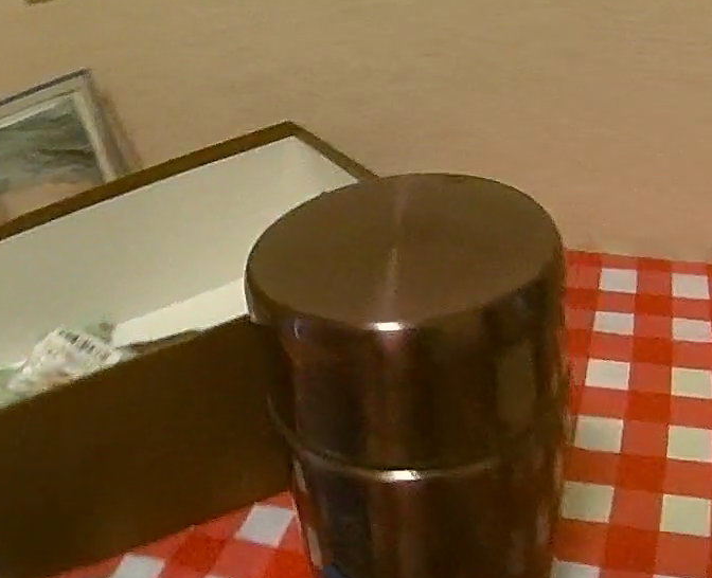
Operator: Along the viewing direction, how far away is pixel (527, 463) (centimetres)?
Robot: About 26.2 cm
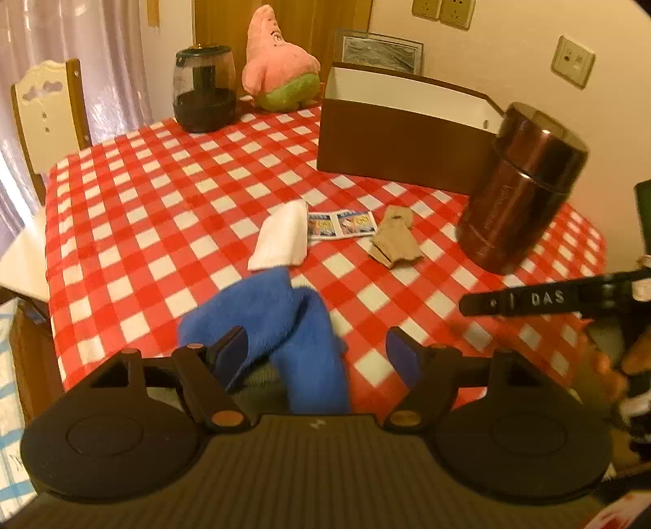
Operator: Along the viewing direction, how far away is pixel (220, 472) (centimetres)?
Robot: About 4.3 cm
